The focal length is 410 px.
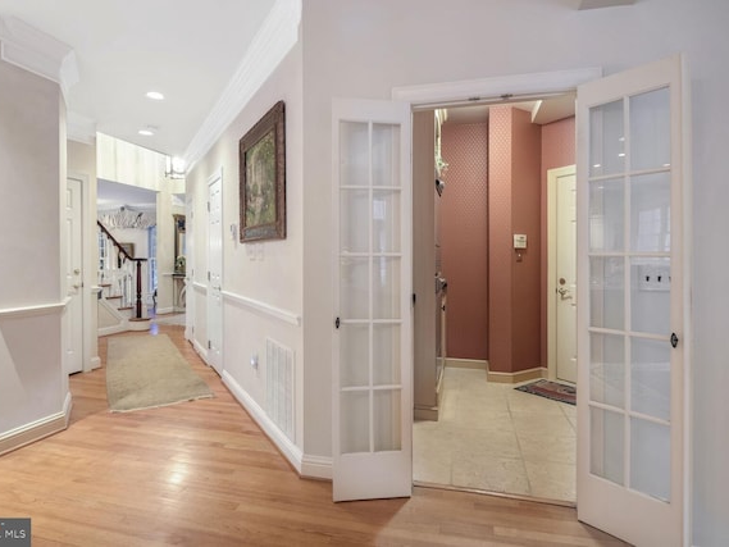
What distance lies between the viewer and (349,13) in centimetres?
229

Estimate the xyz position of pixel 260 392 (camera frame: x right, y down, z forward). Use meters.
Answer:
(-0.83, 0.95, 3.22)

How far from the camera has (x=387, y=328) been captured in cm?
231

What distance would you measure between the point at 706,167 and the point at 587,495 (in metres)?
1.65

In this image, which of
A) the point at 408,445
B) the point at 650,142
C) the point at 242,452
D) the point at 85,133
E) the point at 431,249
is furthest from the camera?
the point at 85,133

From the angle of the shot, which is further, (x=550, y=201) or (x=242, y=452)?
(x=550, y=201)

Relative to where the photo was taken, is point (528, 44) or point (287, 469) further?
point (287, 469)

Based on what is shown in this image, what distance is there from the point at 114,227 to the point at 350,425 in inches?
445

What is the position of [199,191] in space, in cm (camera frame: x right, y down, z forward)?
(-223, -110, 543)

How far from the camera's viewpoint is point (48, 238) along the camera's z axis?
2.99 m

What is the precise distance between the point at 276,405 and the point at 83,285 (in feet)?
10.4

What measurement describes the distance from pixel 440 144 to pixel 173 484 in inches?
154

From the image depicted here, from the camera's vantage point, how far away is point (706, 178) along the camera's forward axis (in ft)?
6.19

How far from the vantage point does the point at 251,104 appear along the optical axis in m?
3.41

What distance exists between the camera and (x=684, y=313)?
1.75 meters

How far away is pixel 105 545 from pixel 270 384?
1334 millimetres

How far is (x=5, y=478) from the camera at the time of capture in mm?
2365

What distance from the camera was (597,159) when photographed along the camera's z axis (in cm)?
202

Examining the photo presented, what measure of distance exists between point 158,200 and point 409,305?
8070 millimetres

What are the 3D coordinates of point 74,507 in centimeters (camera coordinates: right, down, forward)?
(-151, 122, 209)

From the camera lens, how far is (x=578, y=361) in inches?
82.4

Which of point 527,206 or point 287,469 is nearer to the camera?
point 287,469

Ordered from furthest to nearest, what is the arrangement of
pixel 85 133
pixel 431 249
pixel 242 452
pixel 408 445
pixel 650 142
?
1. pixel 85 133
2. pixel 431 249
3. pixel 242 452
4. pixel 408 445
5. pixel 650 142
